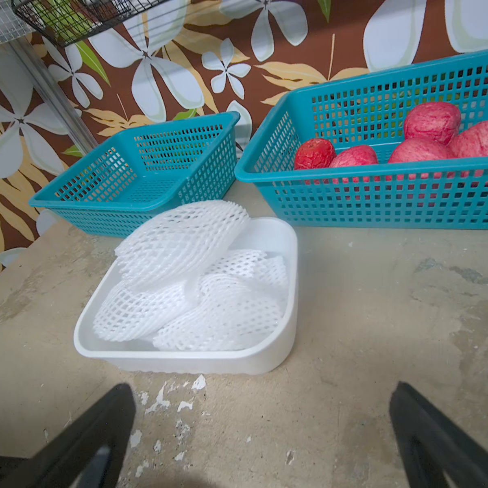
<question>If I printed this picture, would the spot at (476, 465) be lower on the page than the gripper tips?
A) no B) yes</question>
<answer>B) yes</answer>
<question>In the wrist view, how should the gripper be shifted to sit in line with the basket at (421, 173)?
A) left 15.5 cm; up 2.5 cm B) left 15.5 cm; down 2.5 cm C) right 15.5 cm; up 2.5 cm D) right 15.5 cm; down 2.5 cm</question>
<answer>C) right 15.5 cm; up 2.5 cm</answer>
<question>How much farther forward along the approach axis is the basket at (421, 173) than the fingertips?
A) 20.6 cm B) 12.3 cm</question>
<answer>A) 20.6 cm</answer>
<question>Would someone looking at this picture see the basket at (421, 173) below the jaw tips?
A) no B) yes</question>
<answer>A) no</answer>
